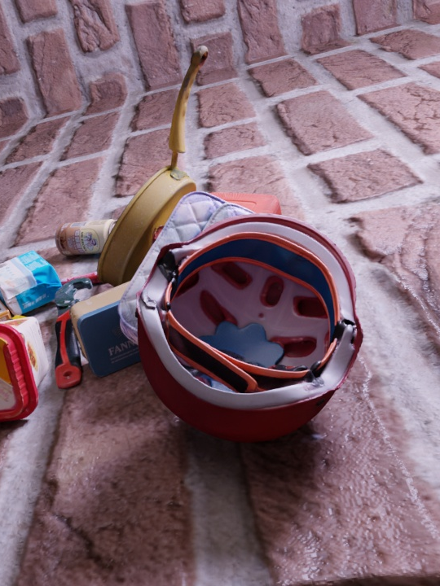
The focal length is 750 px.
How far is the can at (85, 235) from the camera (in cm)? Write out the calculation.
Edge pixels: (56, 233), (113, 227)
Physical span ≈ 10.1 cm
Span in pixels = √((113 - 56)² + (233 - 227)²) = 57 px
Depth = focal length · physical span / span in pixels = 750 · 10.1 / 57 = 132.9 cm
